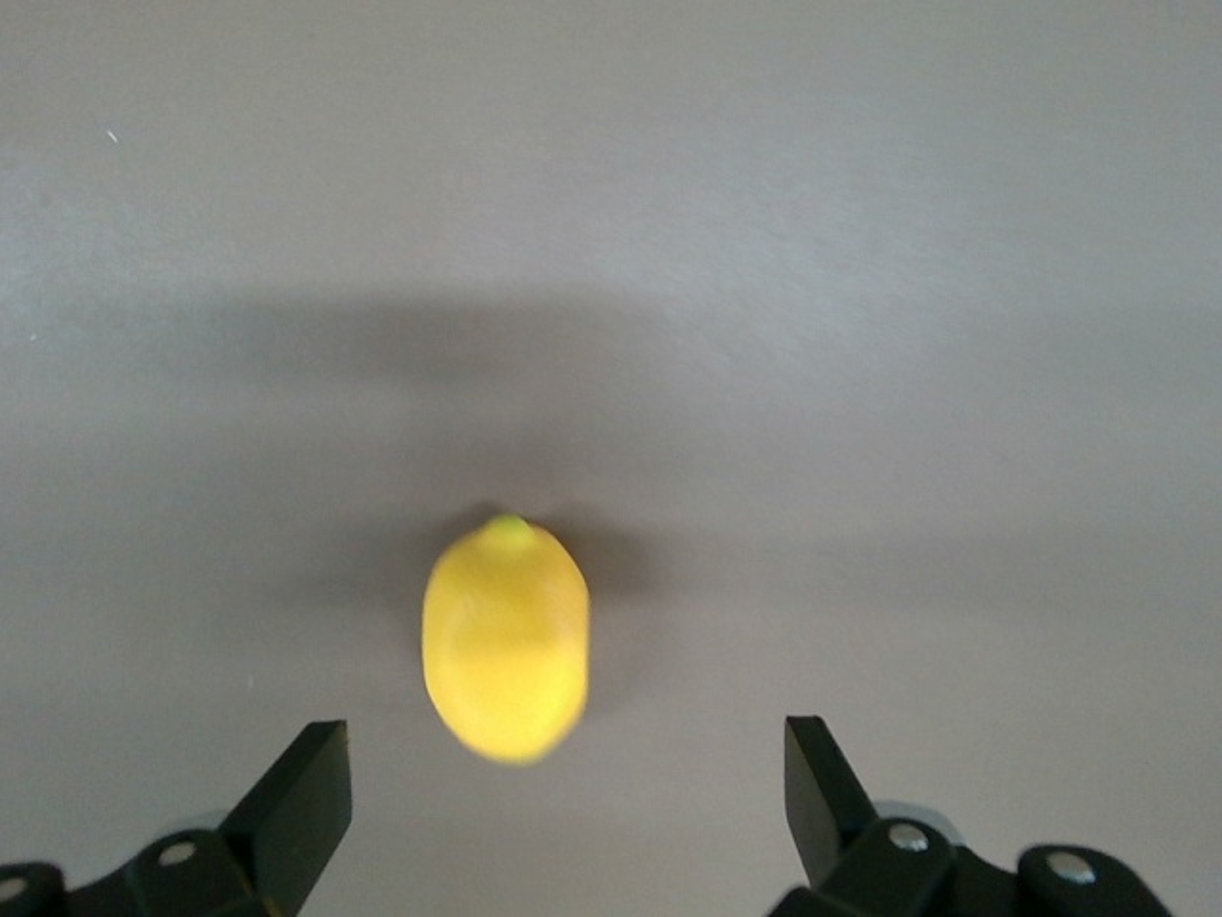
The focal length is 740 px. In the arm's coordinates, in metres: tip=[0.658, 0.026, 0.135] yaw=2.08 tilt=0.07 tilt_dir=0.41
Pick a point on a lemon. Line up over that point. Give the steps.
Lemon: at (506, 597)
Going straight down, the gripper lands at: (587, 548)
Error right in the image: about -0.025 m
Error up in the image: about -0.001 m
Image right, in the arm's axes = (cos(yaw), sin(yaw)) = (cos(2.08), sin(2.08)) = (-0.487, 0.873)
Image up, in the arm's axes = (-sin(yaw), cos(yaw)) = (-0.873, -0.487)
Move = error right * image right + error up * image up = -0.025 * (-0.487, 0.873) + (-0.001) * (-0.873, -0.487) = (0.013, -0.021) m
New position = tip + move = (0.658, 0.026) + (0.013, -0.021) = (0.671, 0.005) m
Distance to move = sqrt(0.013^2 + (-0.021)^2) = 0.025 m
Lined up before the move (within 0.02 m)? 0.025 >= 0.02, so no
